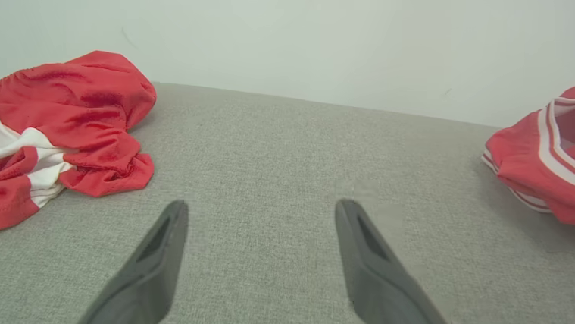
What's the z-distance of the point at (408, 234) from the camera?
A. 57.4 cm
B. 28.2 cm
B.
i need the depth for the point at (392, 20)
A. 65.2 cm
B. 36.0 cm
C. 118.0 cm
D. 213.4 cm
A.
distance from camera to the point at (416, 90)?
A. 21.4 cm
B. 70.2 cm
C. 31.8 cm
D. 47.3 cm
B.
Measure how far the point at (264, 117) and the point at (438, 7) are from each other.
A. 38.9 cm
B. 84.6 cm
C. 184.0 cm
A.
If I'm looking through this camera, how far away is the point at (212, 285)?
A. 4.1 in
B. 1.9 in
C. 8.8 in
C.
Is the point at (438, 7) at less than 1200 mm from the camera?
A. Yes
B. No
A.
